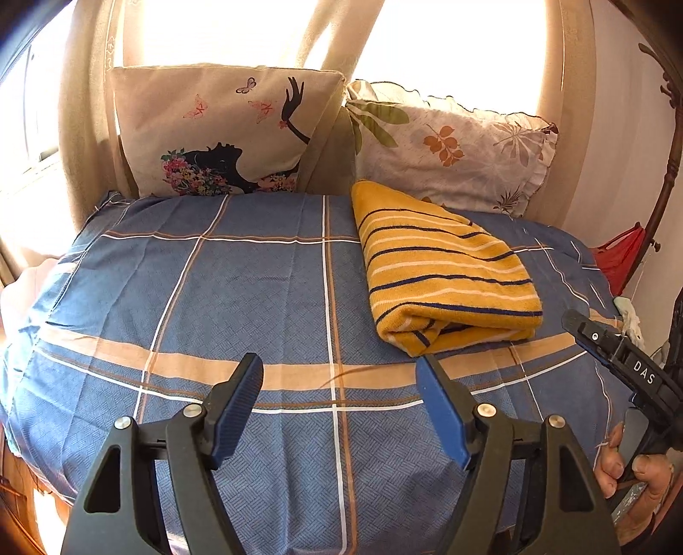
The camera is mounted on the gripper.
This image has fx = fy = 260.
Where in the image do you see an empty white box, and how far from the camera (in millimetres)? No empty white box in view
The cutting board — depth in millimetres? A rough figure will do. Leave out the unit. Not in view
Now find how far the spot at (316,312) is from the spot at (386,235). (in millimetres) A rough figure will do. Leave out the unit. 120
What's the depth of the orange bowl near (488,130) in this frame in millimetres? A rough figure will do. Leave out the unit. Not in frame
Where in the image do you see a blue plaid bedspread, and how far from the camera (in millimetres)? (239,278), 296 mm
